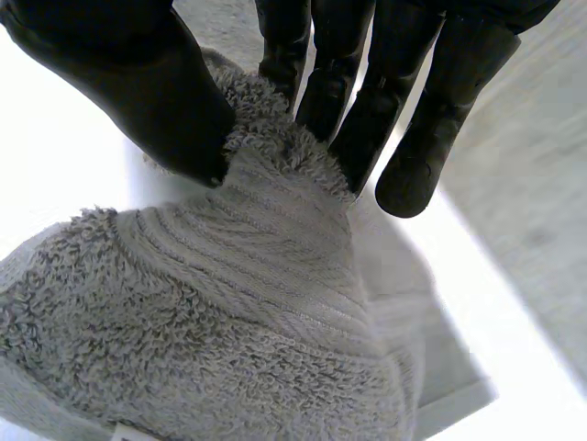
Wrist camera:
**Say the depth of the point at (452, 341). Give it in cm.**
It's about 37.9 centimetres away.

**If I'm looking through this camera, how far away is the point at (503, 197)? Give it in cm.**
52.8 centimetres from the camera.

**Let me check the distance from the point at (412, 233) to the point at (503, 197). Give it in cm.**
18.4 centimetres

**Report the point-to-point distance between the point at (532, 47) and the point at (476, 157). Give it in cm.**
It comes to 16.2 centimetres.

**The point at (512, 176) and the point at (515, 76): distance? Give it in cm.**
14.2 centimetres or so.

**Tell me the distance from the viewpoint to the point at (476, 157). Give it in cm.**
Depth: 55.2 centimetres.

